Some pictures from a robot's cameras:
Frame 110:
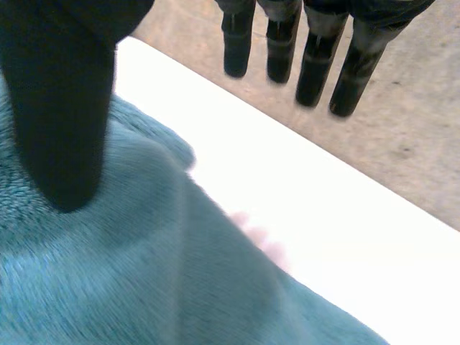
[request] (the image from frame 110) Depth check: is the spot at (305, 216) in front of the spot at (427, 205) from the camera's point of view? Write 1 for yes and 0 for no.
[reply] 1
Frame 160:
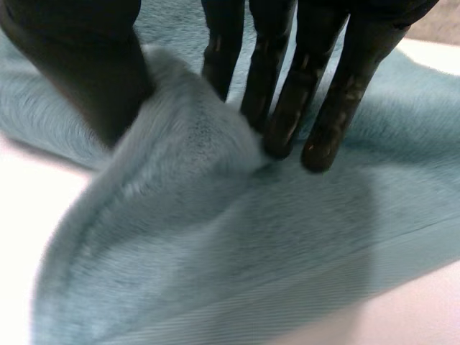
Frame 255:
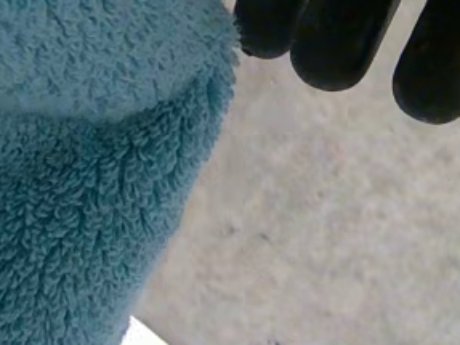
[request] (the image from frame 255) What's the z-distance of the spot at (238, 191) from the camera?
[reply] Roughly 27.7 inches.
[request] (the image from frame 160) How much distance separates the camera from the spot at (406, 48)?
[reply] About 21.2 inches.
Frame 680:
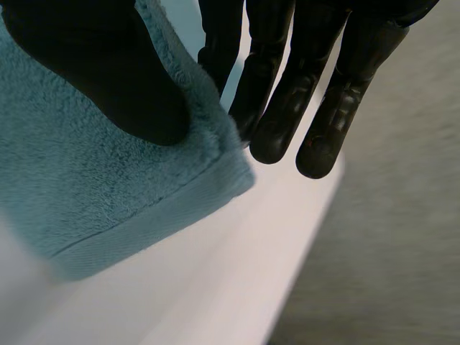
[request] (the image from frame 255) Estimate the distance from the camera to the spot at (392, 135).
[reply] 25.6 inches, roughly.
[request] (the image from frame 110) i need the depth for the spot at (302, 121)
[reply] Depth: 23.3 inches.
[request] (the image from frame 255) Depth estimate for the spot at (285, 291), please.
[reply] Roughly 27.3 inches.
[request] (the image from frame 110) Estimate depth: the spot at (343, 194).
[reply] Somewhere near 18.5 inches.
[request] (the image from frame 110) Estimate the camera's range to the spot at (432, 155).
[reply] 18.7 inches.
